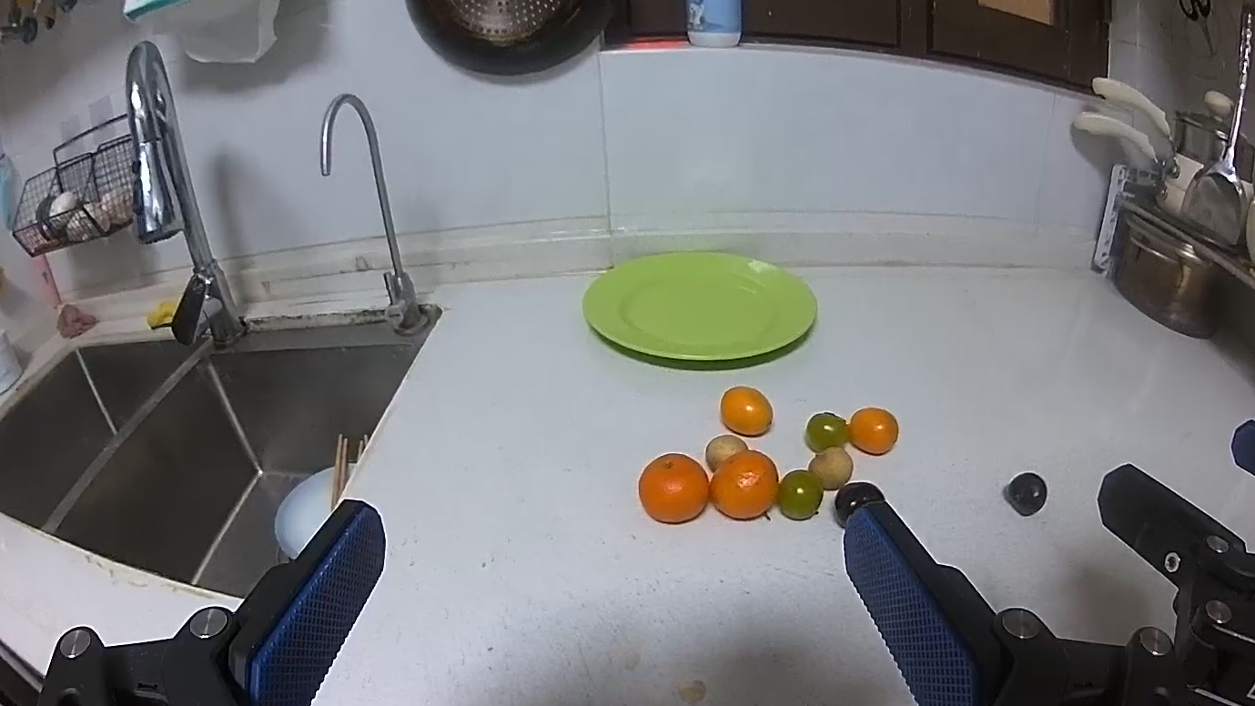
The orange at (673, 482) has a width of 4 cm.
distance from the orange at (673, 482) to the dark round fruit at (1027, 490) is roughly 23 cm
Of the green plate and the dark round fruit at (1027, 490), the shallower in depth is the dark round fruit.
